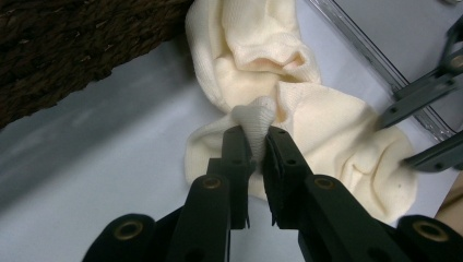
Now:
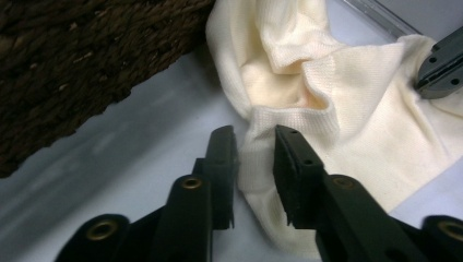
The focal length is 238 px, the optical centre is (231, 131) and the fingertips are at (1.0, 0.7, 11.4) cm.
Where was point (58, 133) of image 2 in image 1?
[40, 104]
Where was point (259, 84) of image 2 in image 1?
[230, 77]
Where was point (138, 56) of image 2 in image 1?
[121, 40]
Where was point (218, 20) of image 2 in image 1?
[198, 12]
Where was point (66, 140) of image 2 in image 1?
[46, 111]
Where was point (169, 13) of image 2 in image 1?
[153, 5]
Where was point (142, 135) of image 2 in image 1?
[120, 113]
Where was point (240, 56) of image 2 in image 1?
[215, 48]
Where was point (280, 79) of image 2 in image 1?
[243, 74]
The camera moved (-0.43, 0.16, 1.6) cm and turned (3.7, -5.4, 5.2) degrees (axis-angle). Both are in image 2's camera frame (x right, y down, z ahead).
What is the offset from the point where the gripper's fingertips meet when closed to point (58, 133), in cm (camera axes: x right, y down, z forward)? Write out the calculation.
In image 1: (40, 104)
Lens distortion: small
With the camera's turn undone = (40, 104) rotated by (-3.7, 5.4, -5.2) degrees = (74, 136)
Parallax in x = 74 - 58 = 16 px
Pixels from centre = 74 - 231 = -157 px
Depth = (focal length · move right - pixels from centre · move ahead) / parallax = (238 · (-0.43) - (-157) · 1.6) / 16 = (-102.34 - (-251.2)) / 16 = 148.86 / 16 = 9.3 cm
Right of the camera = (x - centre x) · depth / focal length = (58 - 231) · 9.3 / 238 = -6.8 cm
Down from the camera = (y - centre y) · depth / focal length = (133 - 131) · 9.3 / 238 = 0.1 cm
Offset = (right, down, depth) - fingertips = (-6.8, 0.1, 9.3) - (1.0, 0.7, 11.4) = (-7.8, -0.6, -2.1) cm
Is that point where the fingertips would close? no
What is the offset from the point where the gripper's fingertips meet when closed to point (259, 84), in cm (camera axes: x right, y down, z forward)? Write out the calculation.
In image 1: (230, 77)
Lens distortion: small
With the camera's turn undone = (230, 77) rotated by (-3.7, 5.4, -5.2) degrees = (248, 92)
Parallax in x = 248 - 259 = -11 px
Pixels from centre = 248 - 231 = 17 px
Depth = (focal length · move right - pixels from centre · move ahead) / parallax = (238 · (-0.43) - 17 · 1.6) / (-11) = (-102.34 - 27.2) / (-11) = -129.54 / (-11) = 11.8 cm
Right of the camera = (x - centre x) · depth / focal length = (259 - 231) · 11.8 / 238 = 1.4 cm
Down from the camera = (y - centre y) · depth / focal length = (84 - 131) · 11.8 / 238 = -2.3 cm
Offset = (right, down, depth) - fingertips = (1.4, -2.3, 11.8) - (1.0, 0.7, 11.4) = (0.4, -3.0, 0.4) cm
Is that point where the fingertips would close? no
